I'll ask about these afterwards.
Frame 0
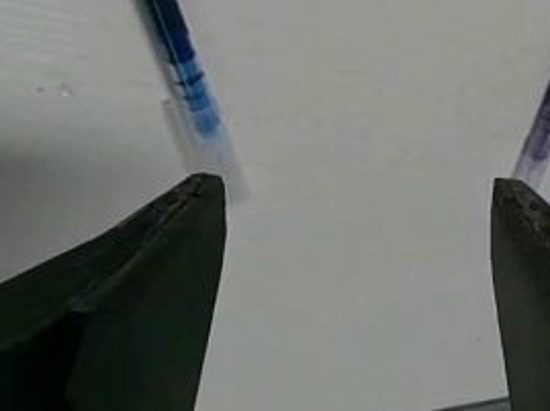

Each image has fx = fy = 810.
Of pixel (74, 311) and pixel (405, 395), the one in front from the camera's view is pixel (74, 311).
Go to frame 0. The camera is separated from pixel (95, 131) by 0.25 m.
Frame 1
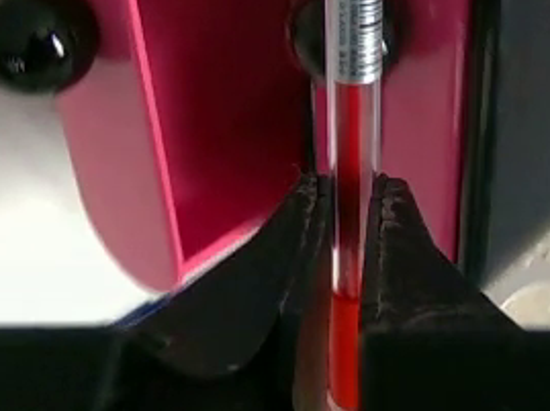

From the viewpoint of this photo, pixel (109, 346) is 0.04 m away.
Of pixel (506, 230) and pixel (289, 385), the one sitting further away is pixel (506, 230).
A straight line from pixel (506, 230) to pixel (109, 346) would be 0.19 m long.
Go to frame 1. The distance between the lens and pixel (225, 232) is 0.27 m.
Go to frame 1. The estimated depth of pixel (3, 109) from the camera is 0.31 m.
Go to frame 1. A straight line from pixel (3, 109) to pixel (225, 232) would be 0.10 m long.
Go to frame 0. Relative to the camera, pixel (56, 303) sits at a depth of 0.09 m.
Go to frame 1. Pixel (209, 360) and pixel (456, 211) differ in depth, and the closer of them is pixel (209, 360).
